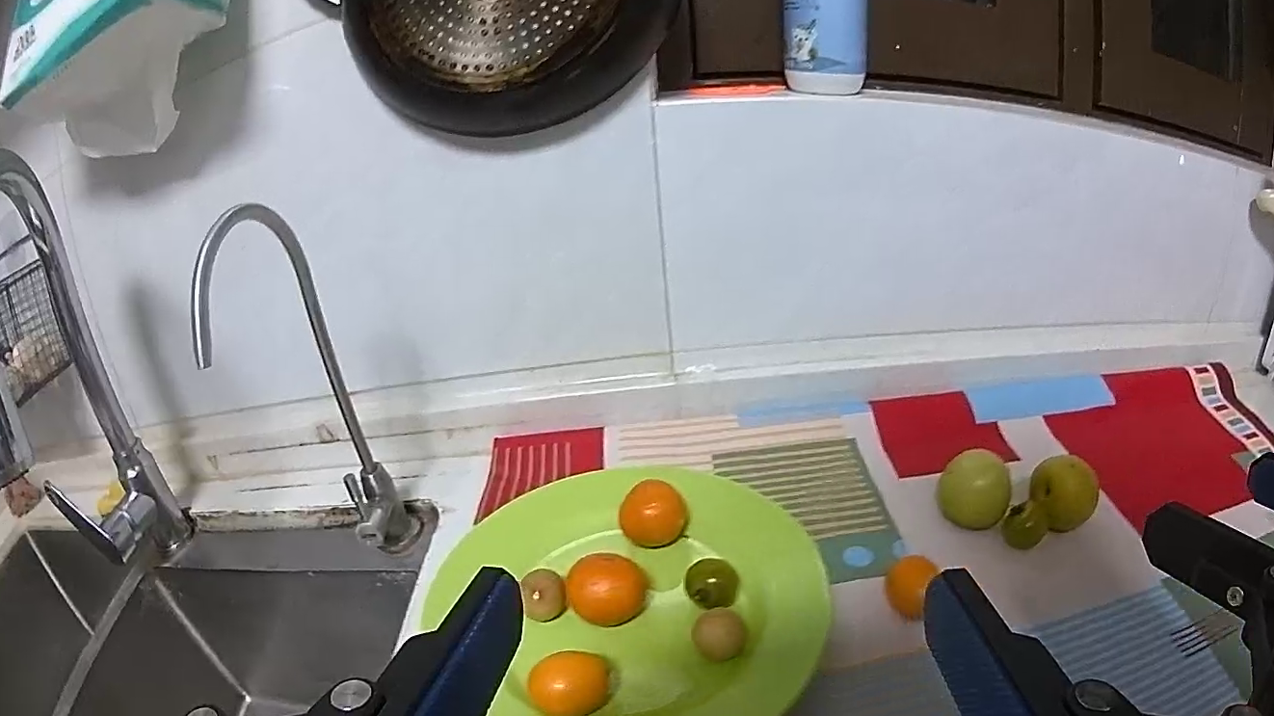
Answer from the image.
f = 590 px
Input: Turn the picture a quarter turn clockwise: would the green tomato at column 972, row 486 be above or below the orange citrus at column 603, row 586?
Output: below
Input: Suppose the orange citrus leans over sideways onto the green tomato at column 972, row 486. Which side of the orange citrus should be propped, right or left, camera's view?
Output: right
